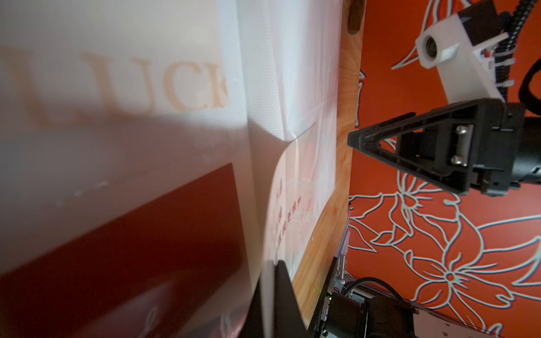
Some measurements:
The spot at pixel [331, 253] is at a depth of 38.9 centimetres.
Of the spot at pixel [163, 255] and the spot at pixel [494, 55], the more remote from the camera is the spot at pixel [494, 55].
Comparing the spot at pixel [405, 259] and the spot at pixel [222, 27], the more distant object is the spot at pixel [405, 259].
In this image, the depth of the spot at pixel [195, 166] is roughly 6.4 centimetres.
Looking through the camera, the spot at pixel [348, 79] is about 32.7 centimetres away.
The Euclidean distance from the spot at pixel [348, 79] to the spot at pixel [222, 27] measures 31.7 centimetres.
